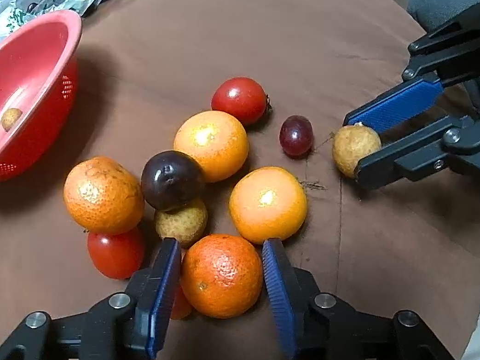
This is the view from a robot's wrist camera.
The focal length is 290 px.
Operator: Drawing a vertical divider line midway between the purple grape at 295,142 and the dark plum, which side of it is the dark plum on, right or left?
A. right
B. left
Robot: B
Operator: To slide the purple grape at 295,142 horizontally in the image until it touches the dark plum, which way does the purple grape at 295,142 move, left or right?
A. right
B. left
Robot: B
